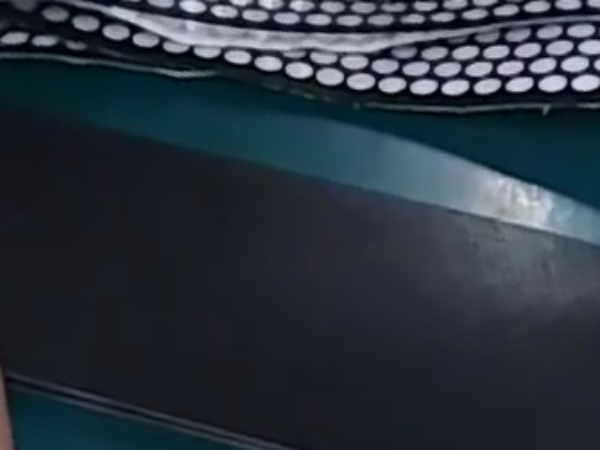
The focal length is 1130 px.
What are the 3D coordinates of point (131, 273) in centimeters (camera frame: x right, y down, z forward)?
(-6.2, 1.8, 43.0)

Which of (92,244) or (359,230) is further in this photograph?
(92,244)

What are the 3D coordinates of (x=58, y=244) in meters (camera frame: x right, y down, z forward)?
(-0.090, 0.007, 0.435)

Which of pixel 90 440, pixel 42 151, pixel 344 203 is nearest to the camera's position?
pixel 90 440

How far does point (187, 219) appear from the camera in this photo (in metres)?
0.402

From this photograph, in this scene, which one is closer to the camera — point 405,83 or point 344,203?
point 344,203

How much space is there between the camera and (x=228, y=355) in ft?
1.460

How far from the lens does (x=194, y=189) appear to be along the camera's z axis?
39.0 centimetres

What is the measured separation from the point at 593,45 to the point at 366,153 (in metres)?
0.091

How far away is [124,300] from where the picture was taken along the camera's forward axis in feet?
1.447

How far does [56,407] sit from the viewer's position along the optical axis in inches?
12.67

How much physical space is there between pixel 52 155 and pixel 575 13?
19.6 centimetres

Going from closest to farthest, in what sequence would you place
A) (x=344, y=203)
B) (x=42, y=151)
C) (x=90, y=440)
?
(x=90, y=440), (x=344, y=203), (x=42, y=151)

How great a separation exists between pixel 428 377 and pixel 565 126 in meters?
0.110

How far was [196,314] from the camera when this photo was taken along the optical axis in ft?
1.429

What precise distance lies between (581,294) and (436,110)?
0.271 feet

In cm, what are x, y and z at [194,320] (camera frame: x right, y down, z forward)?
(-4.0, 3.6, 43.8)

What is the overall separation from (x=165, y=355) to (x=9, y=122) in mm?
110

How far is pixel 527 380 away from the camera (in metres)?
0.418

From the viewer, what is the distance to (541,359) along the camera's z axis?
411mm

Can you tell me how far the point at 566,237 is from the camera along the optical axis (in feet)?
1.183

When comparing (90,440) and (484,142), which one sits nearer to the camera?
(90,440)

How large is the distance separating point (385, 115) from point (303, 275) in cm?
6.4
